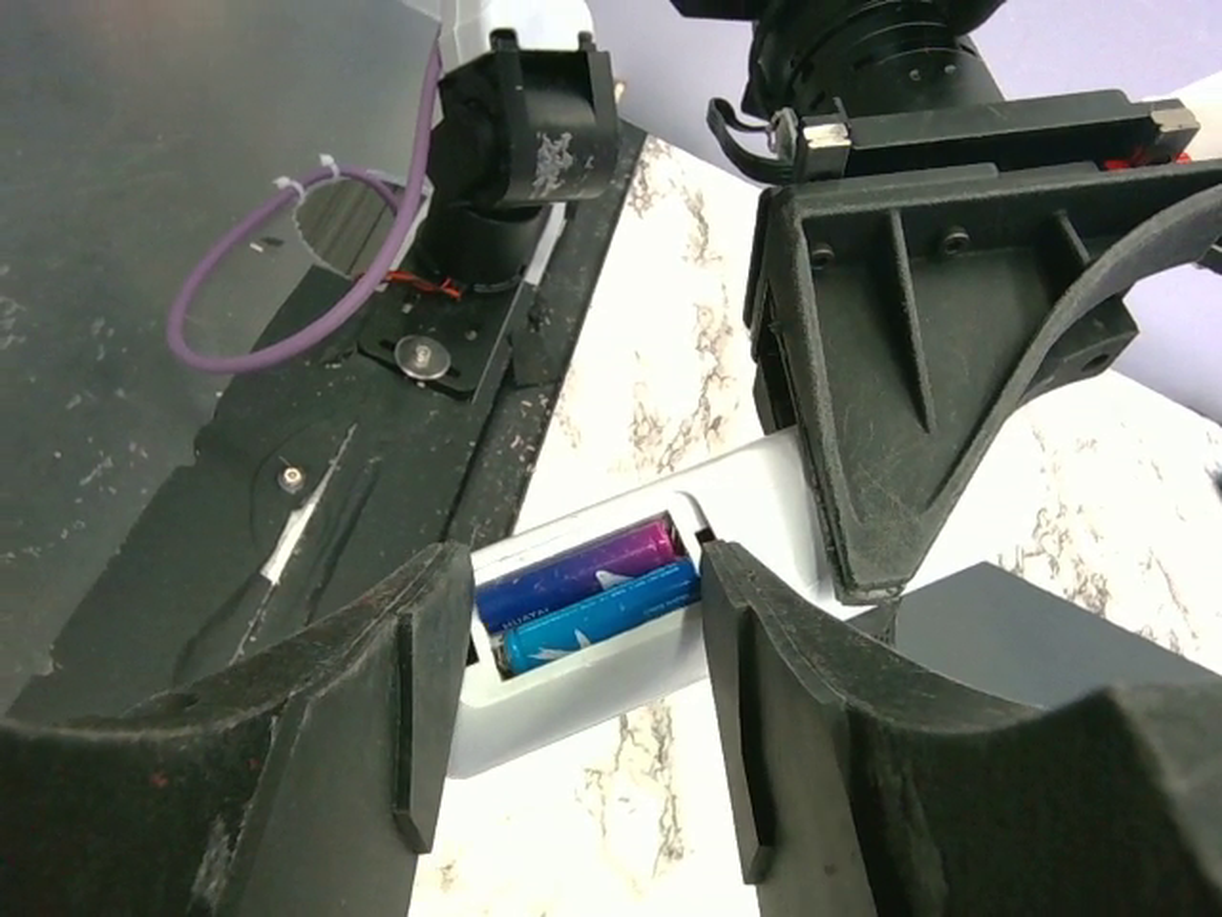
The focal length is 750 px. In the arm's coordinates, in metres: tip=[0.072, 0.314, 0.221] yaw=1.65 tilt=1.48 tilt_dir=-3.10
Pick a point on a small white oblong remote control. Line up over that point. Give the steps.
Small white oblong remote control: pixel (558, 717)
Spot straight below the gripper: (572, 576)
Offset right in the picture ≈ 0.002 m
Offset up in the picture ≈ -0.025 m
Picture right, in the arm's axes = (cos(yaw), sin(yaw)) = (cos(1.65), sin(1.65)) = (-0.079, 0.997)
Picture up, in the arm's axes = (-sin(yaw), cos(yaw)) = (-0.997, -0.079)
Move = offset right · picture right + offset up · picture up = 0.002 · (-0.079, 0.997) + (-0.025) · (-0.997, -0.079) = (0.025, 0.004) m
New position = tip + move = (0.072, 0.314) + (0.025, 0.004) = (0.097, 0.318) m
Distance to move = √(0.025² + 0.004²) = 0.025 m
Lined up already (within 0.02 m)? 0.025 ≥ 0.02, so no
